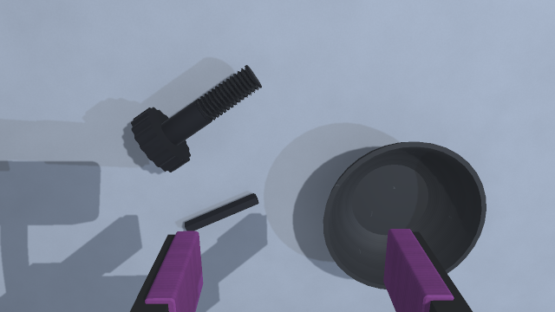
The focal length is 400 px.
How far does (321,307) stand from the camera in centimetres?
30.1

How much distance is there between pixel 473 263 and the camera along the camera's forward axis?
295 mm

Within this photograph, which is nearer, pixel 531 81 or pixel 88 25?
pixel 88 25

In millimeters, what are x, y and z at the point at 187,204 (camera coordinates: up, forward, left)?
(-33, 269, 61)

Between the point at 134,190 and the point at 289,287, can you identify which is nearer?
the point at 134,190

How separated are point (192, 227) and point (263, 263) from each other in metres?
0.058

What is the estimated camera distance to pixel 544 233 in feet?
0.950

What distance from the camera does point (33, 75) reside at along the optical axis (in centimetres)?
23.8

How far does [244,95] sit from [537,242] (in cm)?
23.9

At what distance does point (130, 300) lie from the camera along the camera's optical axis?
292 mm

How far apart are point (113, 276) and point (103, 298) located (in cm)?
2.0

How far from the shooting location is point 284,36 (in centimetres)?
23.8

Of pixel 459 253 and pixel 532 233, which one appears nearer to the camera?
pixel 459 253

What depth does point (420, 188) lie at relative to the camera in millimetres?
269

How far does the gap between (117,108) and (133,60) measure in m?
0.032

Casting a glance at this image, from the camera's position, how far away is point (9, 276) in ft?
0.921

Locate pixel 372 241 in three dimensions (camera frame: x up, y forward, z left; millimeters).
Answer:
(-59, 277, -66)
